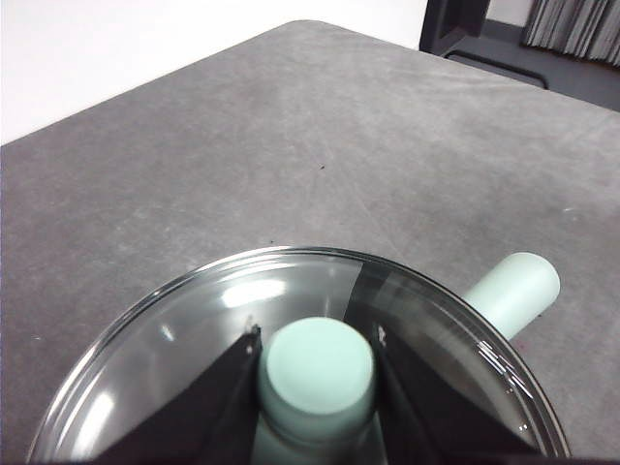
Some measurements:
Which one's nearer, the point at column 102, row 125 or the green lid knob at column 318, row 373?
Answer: The green lid knob at column 318, row 373
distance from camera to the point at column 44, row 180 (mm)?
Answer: ~434 mm
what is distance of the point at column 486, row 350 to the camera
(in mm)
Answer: ~157 mm
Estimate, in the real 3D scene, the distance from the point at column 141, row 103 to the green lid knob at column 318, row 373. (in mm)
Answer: ~540 mm
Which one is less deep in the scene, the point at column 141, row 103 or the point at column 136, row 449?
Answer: The point at column 136, row 449
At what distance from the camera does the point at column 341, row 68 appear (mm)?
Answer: ~659 mm
